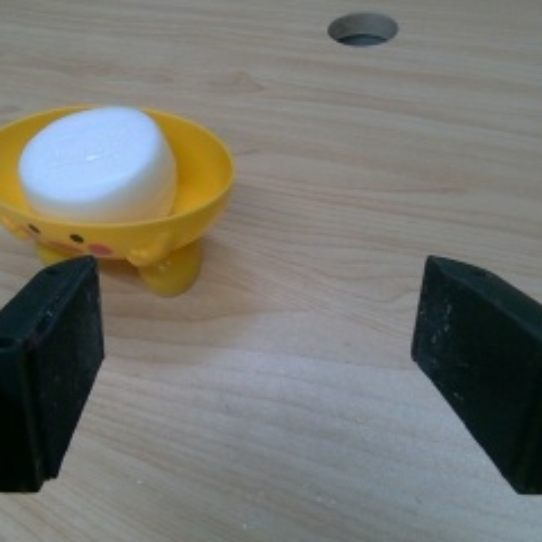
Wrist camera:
To bring the white soap bar to the middle of the view, should the viewport pan right or left?
1) right 2) left
2)
Sweeping sideways from the photo's centre, which direction gets you to the white soap bar before you hit the edge, right or left?
1) left 2) right
1)
After a horizontal flip (left swapped with right), which half of the image would the part of the yellow bowl at pixel (156,242) be in, right or left?
1) left 2) right
2)
